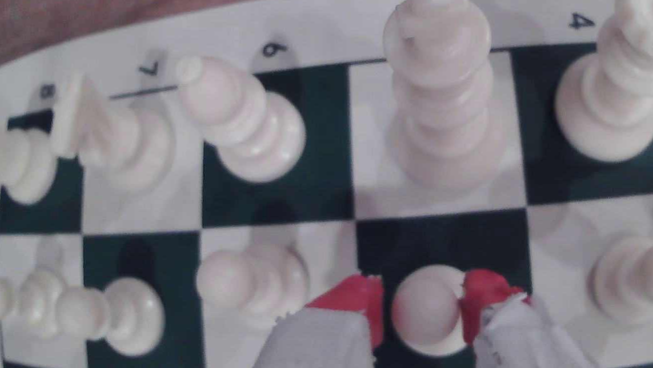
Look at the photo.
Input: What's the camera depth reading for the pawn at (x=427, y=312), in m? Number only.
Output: 0.106
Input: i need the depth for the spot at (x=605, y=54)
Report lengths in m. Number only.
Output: 0.096
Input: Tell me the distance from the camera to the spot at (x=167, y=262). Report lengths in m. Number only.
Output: 0.142
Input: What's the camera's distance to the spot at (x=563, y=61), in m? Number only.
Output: 0.131
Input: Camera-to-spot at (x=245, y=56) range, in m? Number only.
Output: 0.149
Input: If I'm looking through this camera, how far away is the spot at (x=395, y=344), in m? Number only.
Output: 0.126
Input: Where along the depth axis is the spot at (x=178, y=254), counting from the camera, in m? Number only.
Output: 0.142
